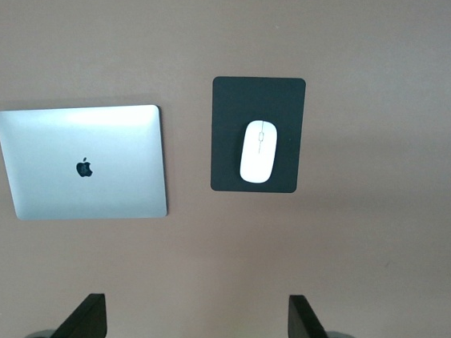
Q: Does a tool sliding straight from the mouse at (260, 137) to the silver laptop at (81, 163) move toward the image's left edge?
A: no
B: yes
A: B
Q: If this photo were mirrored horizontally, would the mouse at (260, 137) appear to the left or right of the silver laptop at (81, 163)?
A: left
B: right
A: A
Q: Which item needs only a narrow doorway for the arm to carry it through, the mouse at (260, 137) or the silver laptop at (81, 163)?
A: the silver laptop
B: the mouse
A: B
